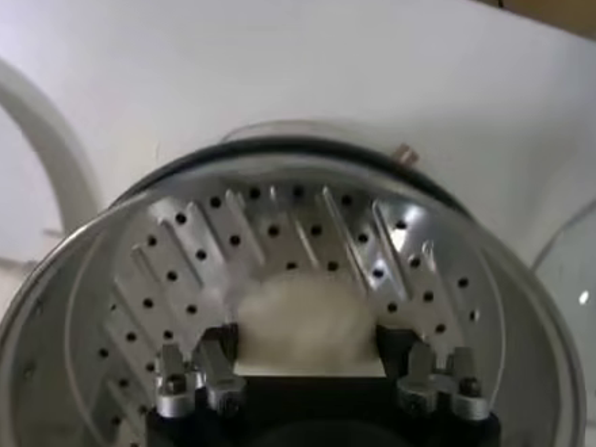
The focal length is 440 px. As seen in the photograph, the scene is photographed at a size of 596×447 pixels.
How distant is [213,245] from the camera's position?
26.1 cm

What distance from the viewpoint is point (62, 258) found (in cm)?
18.9

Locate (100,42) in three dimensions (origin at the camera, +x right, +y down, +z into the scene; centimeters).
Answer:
(-16.1, -14.7, 35.7)

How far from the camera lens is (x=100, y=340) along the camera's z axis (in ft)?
0.917

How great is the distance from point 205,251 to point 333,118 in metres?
0.182

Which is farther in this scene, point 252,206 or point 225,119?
point 225,119

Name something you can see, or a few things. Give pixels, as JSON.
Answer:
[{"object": "baozi", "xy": [302, 324]}]

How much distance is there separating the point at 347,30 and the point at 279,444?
0.324 metres

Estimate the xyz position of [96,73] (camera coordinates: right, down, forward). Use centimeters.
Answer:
(-16.8, -12.4, 36.5)

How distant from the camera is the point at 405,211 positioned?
0.256 m

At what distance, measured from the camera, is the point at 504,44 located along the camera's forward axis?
1.204 ft

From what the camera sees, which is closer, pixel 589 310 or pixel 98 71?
pixel 98 71

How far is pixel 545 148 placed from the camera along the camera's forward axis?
1.292ft

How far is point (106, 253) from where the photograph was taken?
0.256 m

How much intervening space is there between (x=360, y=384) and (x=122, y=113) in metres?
0.315

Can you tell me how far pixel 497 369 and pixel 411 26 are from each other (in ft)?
0.873

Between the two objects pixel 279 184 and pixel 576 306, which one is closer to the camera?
pixel 279 184

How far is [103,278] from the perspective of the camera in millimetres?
264
